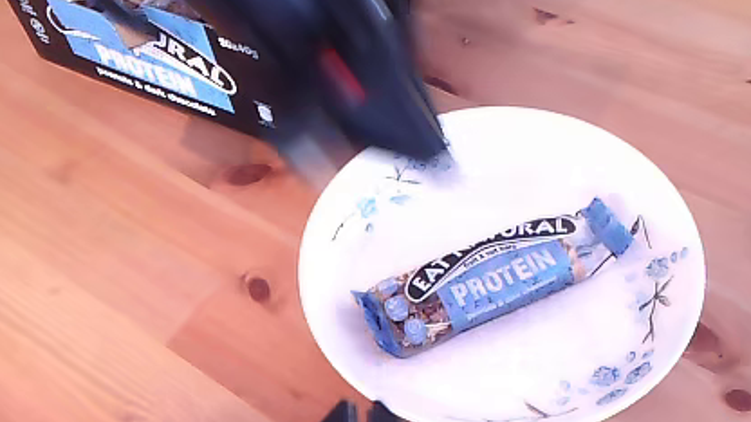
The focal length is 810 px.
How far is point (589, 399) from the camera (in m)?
0.374
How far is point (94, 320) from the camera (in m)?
0.454
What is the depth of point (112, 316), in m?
0.454
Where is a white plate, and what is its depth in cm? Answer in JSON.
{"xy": [562, 363], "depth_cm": 39.4}
